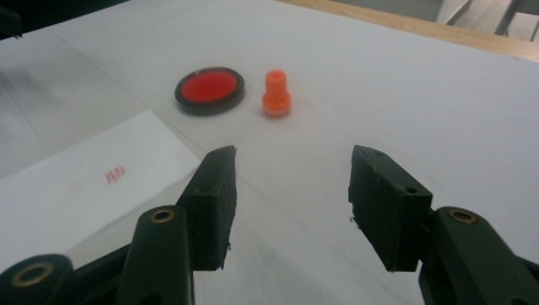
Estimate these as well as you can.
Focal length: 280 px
Along its longest axis, how long is the orange stamp? Round it. -> around 4 cm
